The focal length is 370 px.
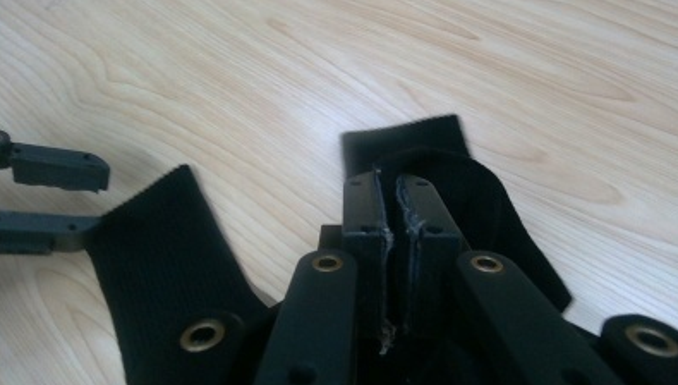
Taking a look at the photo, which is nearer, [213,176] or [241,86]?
[213,176]

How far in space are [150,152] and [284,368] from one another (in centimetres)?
23.7

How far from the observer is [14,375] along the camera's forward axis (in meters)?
0.203

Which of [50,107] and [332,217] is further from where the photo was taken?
[50,107]

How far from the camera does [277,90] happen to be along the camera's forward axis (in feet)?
0.833

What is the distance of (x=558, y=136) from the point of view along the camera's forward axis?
0.691 feet

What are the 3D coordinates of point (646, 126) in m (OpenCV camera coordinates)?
(0.175, -0.038, 0.206)

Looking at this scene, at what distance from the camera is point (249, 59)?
269 mm

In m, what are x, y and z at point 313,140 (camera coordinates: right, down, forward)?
(-0.016, -0.033, 0.234)

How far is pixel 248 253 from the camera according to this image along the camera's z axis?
21.1 centimetres

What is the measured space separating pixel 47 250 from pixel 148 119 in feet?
0.379

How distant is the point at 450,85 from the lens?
23.5cm

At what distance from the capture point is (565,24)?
0.241 m

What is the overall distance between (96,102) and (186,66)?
70 mm

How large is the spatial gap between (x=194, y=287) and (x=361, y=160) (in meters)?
0.116

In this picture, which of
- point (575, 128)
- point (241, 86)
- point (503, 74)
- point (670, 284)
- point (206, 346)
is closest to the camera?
point (206, 346)

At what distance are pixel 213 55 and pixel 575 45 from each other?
0.248 m

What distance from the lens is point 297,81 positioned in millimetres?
254

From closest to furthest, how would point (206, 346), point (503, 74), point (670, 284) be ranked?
1. point (206, 346)
2. point (670, 284)
3. point (503, 74)

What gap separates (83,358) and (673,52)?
383 millimetres

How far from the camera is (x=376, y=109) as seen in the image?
23.6 cm

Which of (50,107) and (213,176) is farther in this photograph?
(50,107)

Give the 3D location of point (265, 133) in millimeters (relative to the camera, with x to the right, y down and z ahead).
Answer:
(-47, -38, 241)
